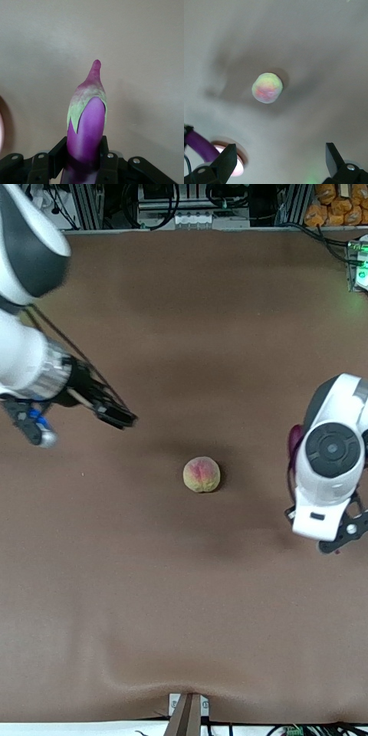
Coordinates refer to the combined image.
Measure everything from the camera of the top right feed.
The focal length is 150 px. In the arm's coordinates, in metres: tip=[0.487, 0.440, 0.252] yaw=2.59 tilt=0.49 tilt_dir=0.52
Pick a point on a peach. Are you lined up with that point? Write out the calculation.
Peach: at (267, 87)
Going straight down, the gripper lands at: (310, 65)
Offset right in the image ≈ -0.093 m
Offset up in the image ≈ -0.042 m
Image right, in the arm's axes = (cos(yaw), sin(yaw)) = (cos(2.59), sin(2.59)) = (-0.852, 0.524)
Image up, in the arm's axes = (-sin(yaw), cos(yaw)) = (-0.524, -0.852)
Move = offset right × image right + offset up × image up = -0.093 × (-0.852, 0.524) + (-0.042) × (-0.524, -0.852) = (0.101, -0.013) m
Goal = tip + move = (0.487, 0.440) + (0.101, -0.013) = (0.588, 0.427) m
Distance to move = √(0.101² + (-0.013)²) = 0.102 m
Lined up (within 0.02 m)? 0.102 ≥ 0.02, so no
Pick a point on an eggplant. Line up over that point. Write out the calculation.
Eggplant: at (199, 144)
Going straight down, the gripper lands at: (310, 65)
Offset right in the image ≈ -0.264 m
Offset up in the image ≈ -0.189 m
Image right, in the arm's axes = (cos(yaw), sin(yaw)) = (cos(2.59), sin(2.59)) = (-0.852, 0.524)
Image up, in the arm's axes = (-sin(yaw), cos(yaw)) = (-0.524, -0.852)
Move = offset right × image right + offset up × image up = -0.264 × (-0.852, 0.524) + (-0.189) × (-0.524, -0.852) = (0.324, 0.023) m
Goal = tip + move = (0.487, 0.440) + (0.324, 0.023) = (0.811, 0.463) m
Distance to move = √(0.324² + 0.023²) = 0.325 m
Lined up already (within 0.02 m)? 0.325 ≥ 0.02, so no
